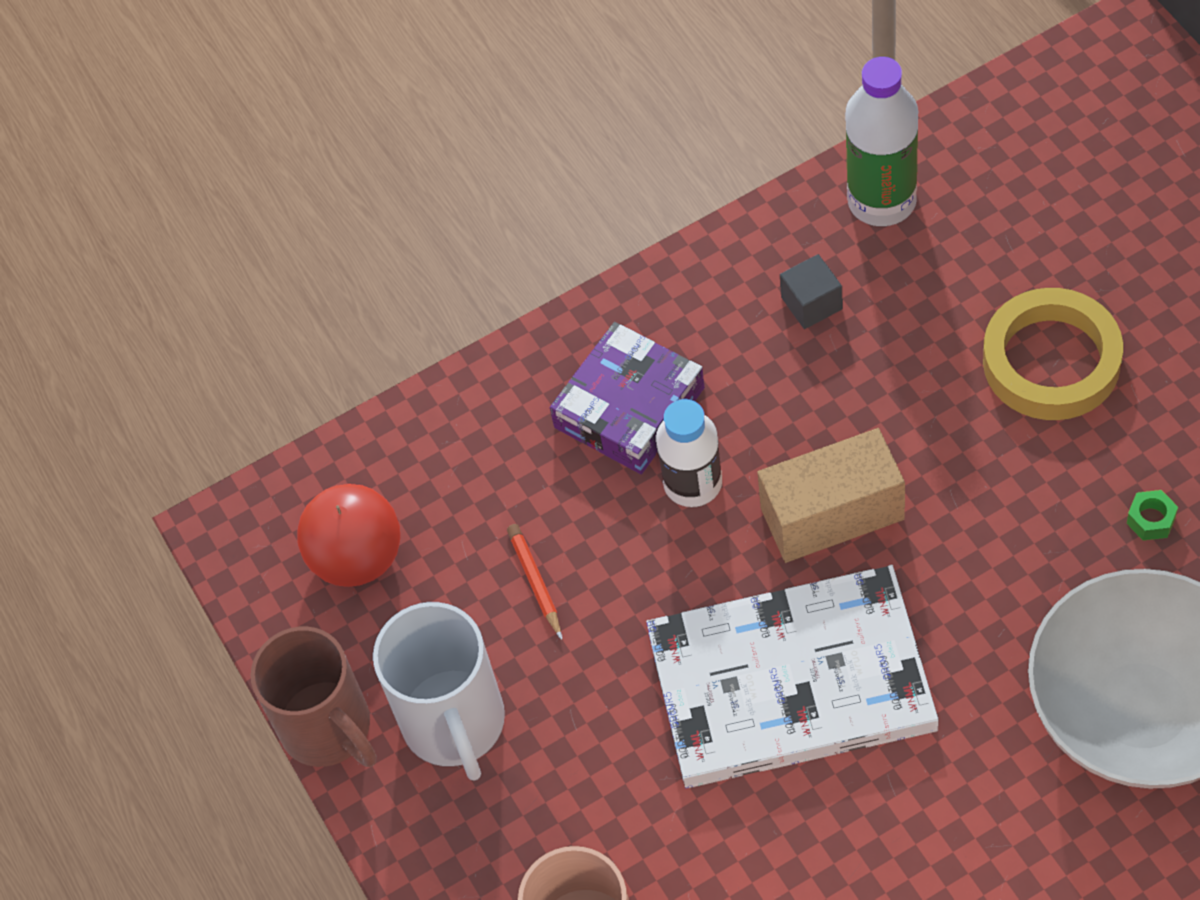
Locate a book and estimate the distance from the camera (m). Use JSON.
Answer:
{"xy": [791, 676], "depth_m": 1.839}

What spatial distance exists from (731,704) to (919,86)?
1.572 metres

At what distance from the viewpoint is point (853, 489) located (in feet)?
6.117

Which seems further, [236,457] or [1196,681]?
[236,457]

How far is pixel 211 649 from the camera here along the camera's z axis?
292.9 centimetres

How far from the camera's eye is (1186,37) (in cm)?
211.3

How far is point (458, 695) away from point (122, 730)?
4.023ft

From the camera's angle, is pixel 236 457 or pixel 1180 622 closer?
pixel 1180 622

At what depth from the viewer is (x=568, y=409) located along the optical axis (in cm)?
195.4

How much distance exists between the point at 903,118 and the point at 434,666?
1.820 ft

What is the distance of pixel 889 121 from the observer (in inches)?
76.37

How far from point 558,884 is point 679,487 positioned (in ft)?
1.069

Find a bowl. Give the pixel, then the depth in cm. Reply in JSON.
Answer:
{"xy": [1124, 677], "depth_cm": 183.0}

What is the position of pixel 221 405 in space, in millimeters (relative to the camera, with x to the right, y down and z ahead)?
(-466, -55, 3094)

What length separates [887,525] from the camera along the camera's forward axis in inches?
75.32

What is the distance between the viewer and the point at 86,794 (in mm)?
2854

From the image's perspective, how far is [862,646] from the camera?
184.5 cm

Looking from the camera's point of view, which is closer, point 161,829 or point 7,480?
point 161,829

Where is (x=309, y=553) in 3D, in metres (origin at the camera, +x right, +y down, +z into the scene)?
(-0.219, 0.078, 1.891)
